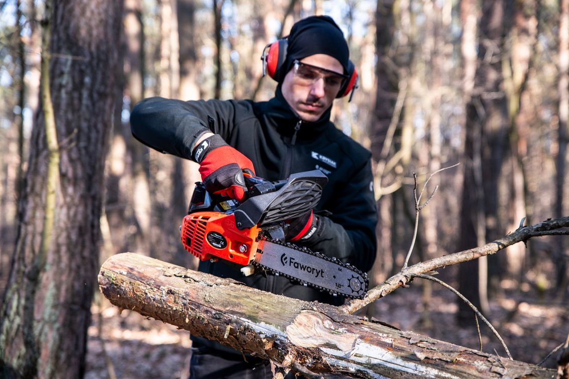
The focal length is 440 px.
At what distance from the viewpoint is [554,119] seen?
18.0m

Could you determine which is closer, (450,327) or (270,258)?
(270,258)

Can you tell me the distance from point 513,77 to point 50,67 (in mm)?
9379

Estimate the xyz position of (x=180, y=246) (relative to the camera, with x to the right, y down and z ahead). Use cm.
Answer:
(-172, 94, 726)

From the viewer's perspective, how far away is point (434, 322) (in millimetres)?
8058

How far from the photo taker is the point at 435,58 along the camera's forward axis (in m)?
17.2

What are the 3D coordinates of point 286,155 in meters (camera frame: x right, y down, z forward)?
(0.01, -0.19, 2.50)

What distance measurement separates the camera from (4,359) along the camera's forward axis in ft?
9.72

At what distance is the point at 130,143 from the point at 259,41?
478 cm

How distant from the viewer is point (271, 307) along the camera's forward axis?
1.82 meters

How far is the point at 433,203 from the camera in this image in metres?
21.2

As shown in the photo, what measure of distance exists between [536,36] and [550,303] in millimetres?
6886

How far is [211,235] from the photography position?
204 cm

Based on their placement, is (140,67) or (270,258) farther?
(140,67)

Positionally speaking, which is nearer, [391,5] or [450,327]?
[391,5]

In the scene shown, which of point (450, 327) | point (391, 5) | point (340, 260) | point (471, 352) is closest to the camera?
point (471, 352)

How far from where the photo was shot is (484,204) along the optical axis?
9394mm

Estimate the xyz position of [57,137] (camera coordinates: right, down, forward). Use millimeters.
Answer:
(-1619, -369, 3140)

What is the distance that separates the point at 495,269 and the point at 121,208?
810 cm

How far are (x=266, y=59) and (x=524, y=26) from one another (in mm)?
10114

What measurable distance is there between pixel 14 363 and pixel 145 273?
1590mm

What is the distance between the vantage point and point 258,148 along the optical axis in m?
2.55

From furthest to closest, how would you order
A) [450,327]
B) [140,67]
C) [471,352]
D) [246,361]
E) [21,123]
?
[140,67], [450,327], [21,123], [246,361], [471,352]
